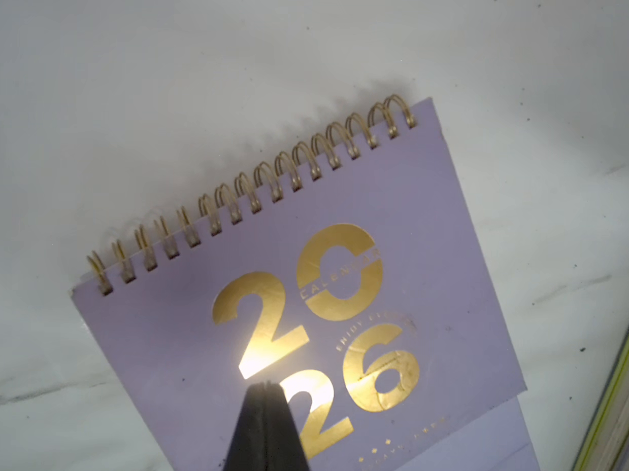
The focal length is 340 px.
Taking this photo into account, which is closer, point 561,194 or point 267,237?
point 267,237

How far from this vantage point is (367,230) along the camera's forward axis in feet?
0.461

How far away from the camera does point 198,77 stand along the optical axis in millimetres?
120

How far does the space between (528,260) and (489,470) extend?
0.102m

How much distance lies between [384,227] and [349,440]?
0.088 meters

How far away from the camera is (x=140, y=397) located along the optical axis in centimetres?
12.3

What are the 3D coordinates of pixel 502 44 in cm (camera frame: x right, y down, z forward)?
(7.9, -7.7, 15.4)

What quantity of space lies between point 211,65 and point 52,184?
0.234ft

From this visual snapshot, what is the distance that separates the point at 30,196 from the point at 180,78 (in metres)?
0.068

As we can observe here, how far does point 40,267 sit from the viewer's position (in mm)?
114

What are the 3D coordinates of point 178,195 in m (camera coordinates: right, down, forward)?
(-0.052, -0.014, 0.124)

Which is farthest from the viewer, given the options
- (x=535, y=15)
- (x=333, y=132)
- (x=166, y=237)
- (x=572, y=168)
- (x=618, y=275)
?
(x=618, y=275)

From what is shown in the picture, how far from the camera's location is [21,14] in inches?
3.94

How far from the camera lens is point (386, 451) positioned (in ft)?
0.537

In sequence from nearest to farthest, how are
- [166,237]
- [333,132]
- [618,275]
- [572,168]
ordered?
[166,237]
[333,132]
[572,168]
[618,275]

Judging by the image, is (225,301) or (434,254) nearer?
(225,301)

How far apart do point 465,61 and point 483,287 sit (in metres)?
0.091

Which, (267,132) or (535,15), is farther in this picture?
(535,15)

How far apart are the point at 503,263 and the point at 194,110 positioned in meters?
0.155

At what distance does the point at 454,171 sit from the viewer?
147 mm

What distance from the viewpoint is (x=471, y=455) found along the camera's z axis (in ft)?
0.615

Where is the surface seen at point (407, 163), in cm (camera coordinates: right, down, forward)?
(3.6, -2.7, 14.0)

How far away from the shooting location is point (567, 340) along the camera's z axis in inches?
7.79
